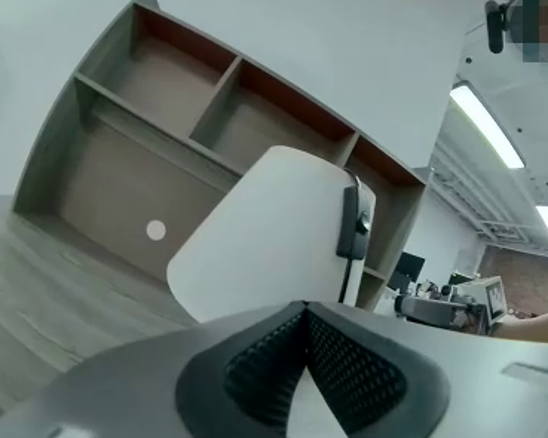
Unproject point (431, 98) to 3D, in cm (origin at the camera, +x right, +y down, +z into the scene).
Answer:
(55.8, -42.7, 61.4)

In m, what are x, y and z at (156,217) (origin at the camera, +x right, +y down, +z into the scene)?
(-0.290, 0.000, 0.535)

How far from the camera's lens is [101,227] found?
51.3 cm

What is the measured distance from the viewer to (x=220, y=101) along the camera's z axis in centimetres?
46.8

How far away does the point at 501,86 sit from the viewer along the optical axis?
112.0 centimetres

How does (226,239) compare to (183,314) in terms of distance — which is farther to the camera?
(183,314)

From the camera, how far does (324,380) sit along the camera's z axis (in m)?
0.09

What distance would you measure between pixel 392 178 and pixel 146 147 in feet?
2.18

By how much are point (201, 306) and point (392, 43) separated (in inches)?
35.65

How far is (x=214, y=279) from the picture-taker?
172 millimetres

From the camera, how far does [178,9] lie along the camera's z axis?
46.9 cm

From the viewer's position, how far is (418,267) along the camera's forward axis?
2.55 m

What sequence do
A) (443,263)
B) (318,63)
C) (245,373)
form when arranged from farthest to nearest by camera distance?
(443,263) > (318,63) > (245,373)

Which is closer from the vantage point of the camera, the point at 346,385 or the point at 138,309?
the point at 346,385

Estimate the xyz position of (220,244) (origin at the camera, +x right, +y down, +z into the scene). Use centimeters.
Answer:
(-4.2, 2.0, 17.6)

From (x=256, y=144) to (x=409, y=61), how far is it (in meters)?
0.63

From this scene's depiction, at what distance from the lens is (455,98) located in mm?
1206

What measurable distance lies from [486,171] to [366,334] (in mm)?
3501

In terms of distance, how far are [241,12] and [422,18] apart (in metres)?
0.73

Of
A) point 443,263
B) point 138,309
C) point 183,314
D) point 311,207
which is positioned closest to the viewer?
point 311,207

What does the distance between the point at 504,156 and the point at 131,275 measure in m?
2.63

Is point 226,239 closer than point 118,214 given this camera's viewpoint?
Yes

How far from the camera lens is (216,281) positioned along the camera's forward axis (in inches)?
6.74
